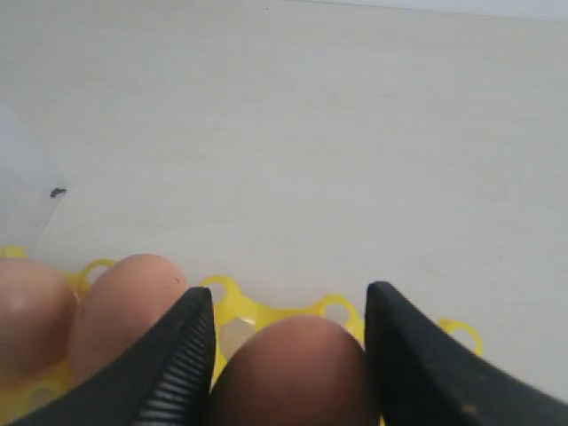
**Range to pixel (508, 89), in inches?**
About 11.5 inches

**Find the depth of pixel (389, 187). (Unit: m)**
About 0.252 metres

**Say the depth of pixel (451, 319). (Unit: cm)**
About 21.3 centimetres

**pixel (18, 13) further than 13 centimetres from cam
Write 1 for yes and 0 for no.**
1

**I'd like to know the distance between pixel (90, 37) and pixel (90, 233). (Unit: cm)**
About 15.9 centimetres

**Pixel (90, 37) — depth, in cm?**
About 31.5 centimetres

